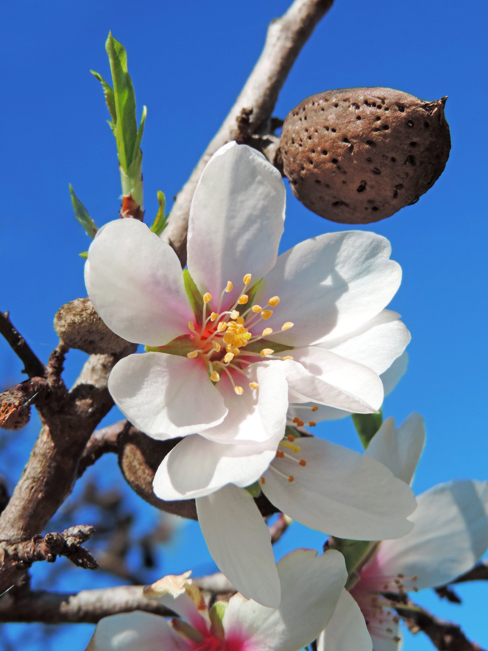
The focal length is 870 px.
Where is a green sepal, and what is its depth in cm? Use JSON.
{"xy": [193, 296], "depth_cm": 14.5}
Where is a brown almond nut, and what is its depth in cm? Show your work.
Pixel: (363, 151)
Edge pixels: (284, 165), (449, 137)
Size in the image = √((449 - 284)² + (165 - 137)²) = 167 px
Real size ≈ 2.9 cm
Distance = focal length × real size / size in the image = 870 × 2.9 / 167 = 15.1 cm
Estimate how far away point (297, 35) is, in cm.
20.8
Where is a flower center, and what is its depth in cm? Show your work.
Pixel: (235, 336)
Edge pixels: (210, 379), (250, 274)
Size in the image = √((250 - 210)² + (379 - 274)²) = 112 px
Real size ≈ 1.9 cm
Distance = focal length × real size / size in the image = 870 × 1.9 / 112 = 14.8 cm
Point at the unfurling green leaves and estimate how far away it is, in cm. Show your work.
Pixel: (124, 119)
Edge pixels: (110, 33), (141, 209)
Size in the image = √((141 - 110)² + (209 - 33)²) = 179 px
Real size ≈ 3.3 cm
Distance = focal length × real size / size in the image = 870 × 3.3 / 179 = 16.0 cm
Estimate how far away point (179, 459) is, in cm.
12.8
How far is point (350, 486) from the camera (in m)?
0.136
